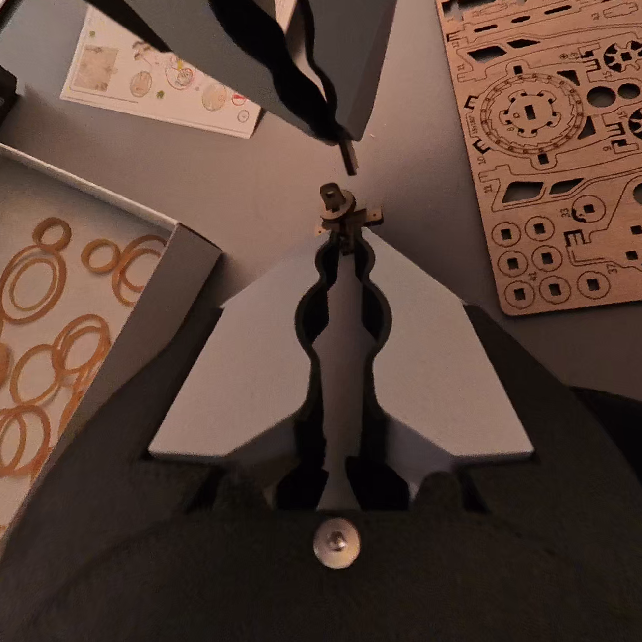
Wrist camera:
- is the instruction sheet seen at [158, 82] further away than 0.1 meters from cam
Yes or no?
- yes
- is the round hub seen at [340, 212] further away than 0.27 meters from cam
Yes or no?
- no
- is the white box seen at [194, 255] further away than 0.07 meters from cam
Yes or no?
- yes
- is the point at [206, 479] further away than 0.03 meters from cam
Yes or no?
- yes
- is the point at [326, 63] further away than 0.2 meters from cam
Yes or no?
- no
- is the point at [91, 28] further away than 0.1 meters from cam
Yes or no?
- yes
